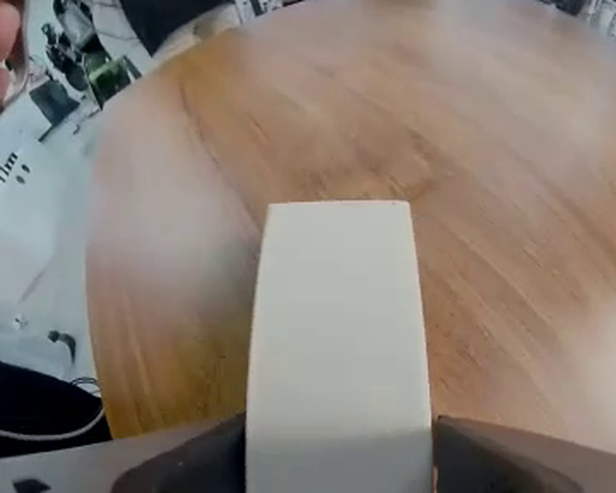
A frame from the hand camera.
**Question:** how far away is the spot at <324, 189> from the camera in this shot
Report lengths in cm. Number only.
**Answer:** 15.6

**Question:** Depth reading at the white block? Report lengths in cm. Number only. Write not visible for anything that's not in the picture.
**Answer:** 6.9

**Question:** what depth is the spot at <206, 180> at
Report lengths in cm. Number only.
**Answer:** 19.2

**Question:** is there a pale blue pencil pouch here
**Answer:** no

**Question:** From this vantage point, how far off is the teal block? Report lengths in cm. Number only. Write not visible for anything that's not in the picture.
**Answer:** not visible

